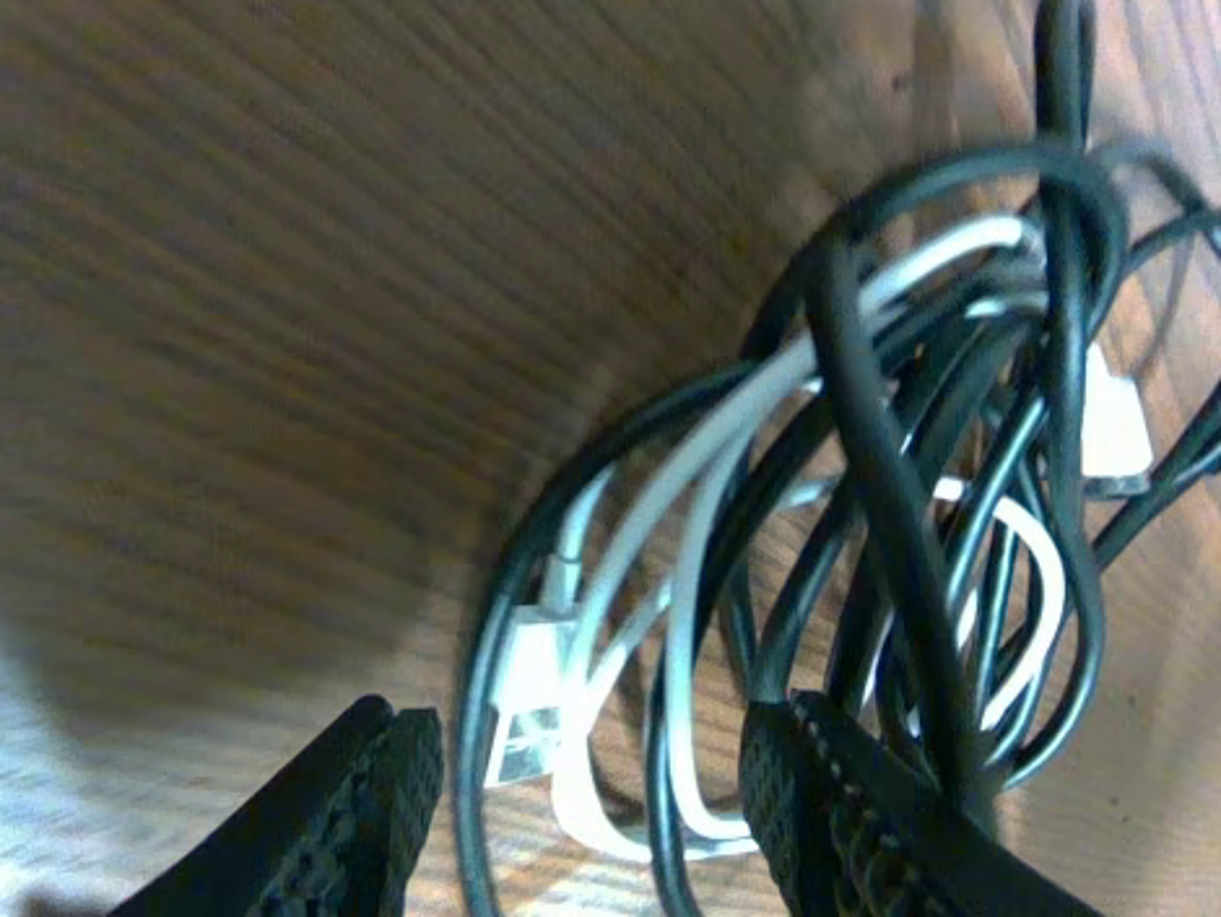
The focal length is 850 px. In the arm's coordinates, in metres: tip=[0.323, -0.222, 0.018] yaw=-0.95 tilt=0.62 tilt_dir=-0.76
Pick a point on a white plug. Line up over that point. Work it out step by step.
White plug: pixel (526, 736)
Going straight down, the gripper lands at: (484, 652)
Offset right in the image ≈ 0.005 m
Offset up in the image ≈ -0.015 m
Image right, in the arm's axes = (cos(yaw), sin(yaw)) = (cos(-0.95), sin(-0.95)) = (0.582, -0.813)
Image up, in the arm's axes = (-sin(yaw), cos(yaw)) = (0.813, 0.582)
Move = offset right * image right + offset up * image up = 0.005 * (0.582, -0.813) + (-0.015) * (0.813, 0.582) = (-0.009, -0.013) m
Target = tip + move = (0.323, -0.222) + (-0.009, -0.013) = (0.314, -0.235) m
Distance to move = sqrt((-0.009)^2 + (-0.013)^2) = 0.016 m
Lined up to begin with (within 0.02 m)? 0.016 < 0.02, so yes
